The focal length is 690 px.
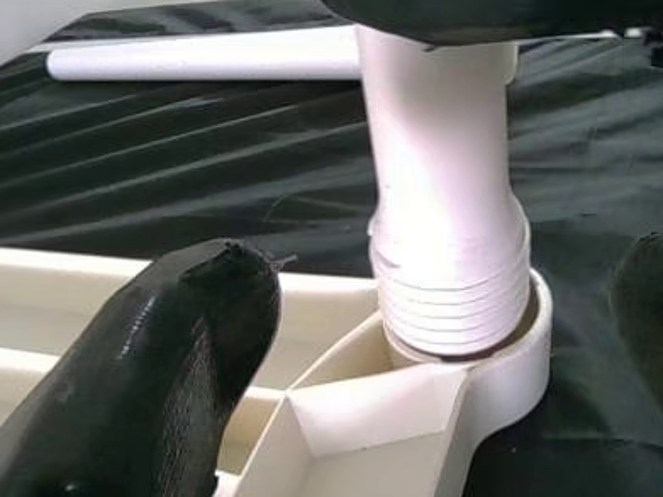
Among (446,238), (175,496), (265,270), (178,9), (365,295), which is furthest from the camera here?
(178,9)

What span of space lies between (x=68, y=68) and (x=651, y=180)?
51.0 centimetres

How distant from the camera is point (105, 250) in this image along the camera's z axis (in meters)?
0.41

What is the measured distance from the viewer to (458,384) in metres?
0.23

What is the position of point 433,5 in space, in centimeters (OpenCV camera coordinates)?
(1.6, -3.8, 10.5)

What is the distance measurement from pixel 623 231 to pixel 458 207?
0.549 feet

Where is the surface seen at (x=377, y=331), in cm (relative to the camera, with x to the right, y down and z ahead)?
(1.7, 3.1, 25.2)

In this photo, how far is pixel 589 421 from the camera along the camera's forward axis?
0.801 feet

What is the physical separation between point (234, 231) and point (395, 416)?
0.618 feet

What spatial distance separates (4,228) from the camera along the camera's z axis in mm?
470

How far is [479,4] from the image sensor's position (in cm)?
10.3

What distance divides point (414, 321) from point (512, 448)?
0.06m

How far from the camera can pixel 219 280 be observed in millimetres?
86

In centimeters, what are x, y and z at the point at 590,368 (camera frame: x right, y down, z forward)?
(10.3, 4.8, 26.2)

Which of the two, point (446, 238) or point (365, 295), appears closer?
point (446, 238)

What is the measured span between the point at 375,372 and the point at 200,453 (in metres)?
0.18

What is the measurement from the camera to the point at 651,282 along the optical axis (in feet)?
0.29

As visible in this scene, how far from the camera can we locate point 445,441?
22.7 cm

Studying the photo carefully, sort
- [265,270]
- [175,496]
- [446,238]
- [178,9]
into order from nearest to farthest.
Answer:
[175,496] → [265,270] → [446,238] → [178,9]

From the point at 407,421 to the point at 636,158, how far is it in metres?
0.23

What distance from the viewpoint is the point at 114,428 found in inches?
2.45

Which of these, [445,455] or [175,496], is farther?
[445,455]

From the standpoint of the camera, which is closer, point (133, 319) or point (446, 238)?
point (133, 319)
